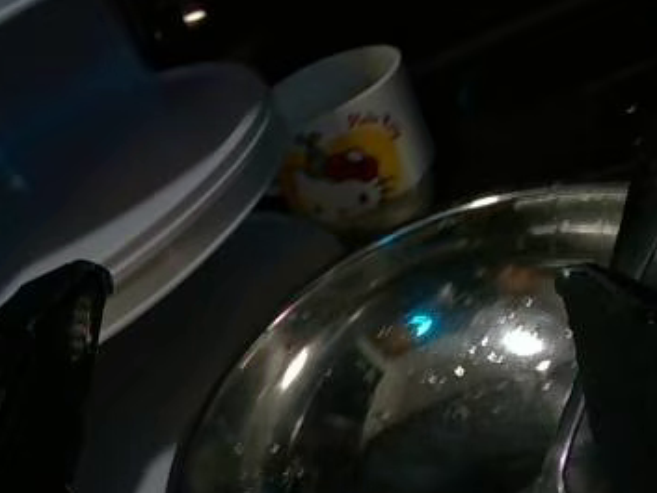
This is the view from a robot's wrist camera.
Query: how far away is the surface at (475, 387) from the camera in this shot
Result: Roughly 22.4 cm.
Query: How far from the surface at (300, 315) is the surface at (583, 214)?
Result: Roughly 9.2 cm.
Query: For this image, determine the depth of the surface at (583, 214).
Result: Roughly 23.3 cm.
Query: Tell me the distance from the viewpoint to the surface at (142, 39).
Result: Roughly 43.1 cm.
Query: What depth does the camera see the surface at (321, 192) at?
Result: Roughly 38.2 cm.
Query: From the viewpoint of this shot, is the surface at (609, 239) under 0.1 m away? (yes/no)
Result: No.
